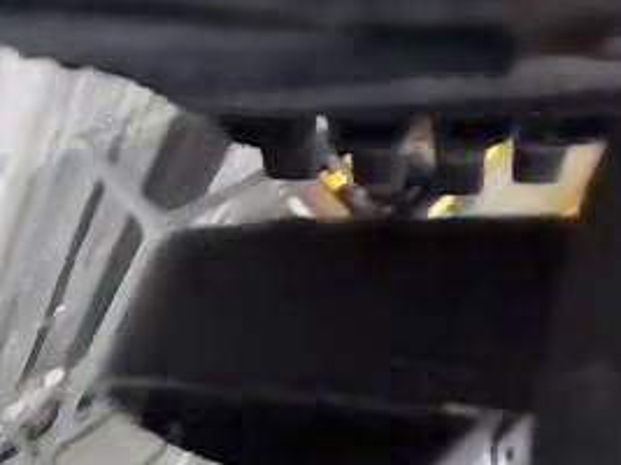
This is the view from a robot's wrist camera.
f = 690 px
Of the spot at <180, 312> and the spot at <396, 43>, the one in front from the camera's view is the spot at <396, 43>.
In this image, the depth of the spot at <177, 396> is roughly 6 inches.
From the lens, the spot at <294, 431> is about 6 inches away.
